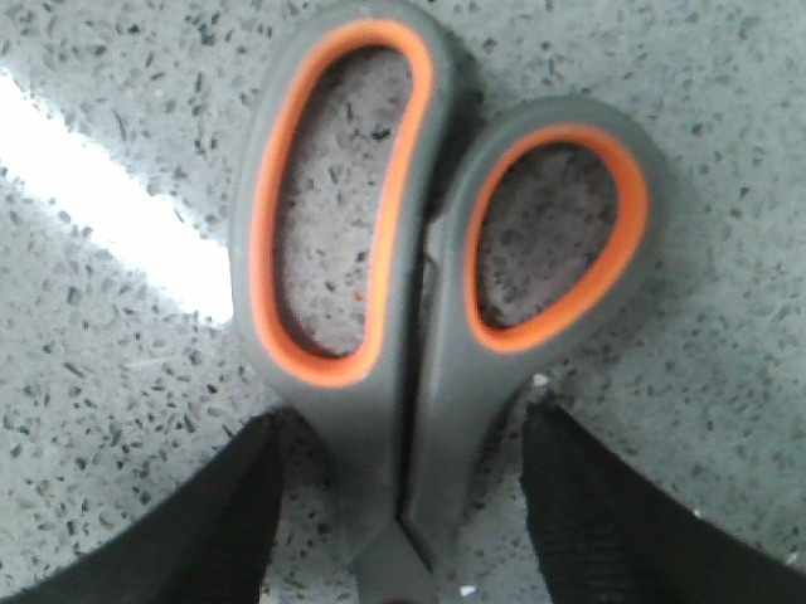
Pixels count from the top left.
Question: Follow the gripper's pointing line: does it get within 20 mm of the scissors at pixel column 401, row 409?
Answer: Yes.

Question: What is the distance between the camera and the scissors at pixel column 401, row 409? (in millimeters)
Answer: 118 mm.

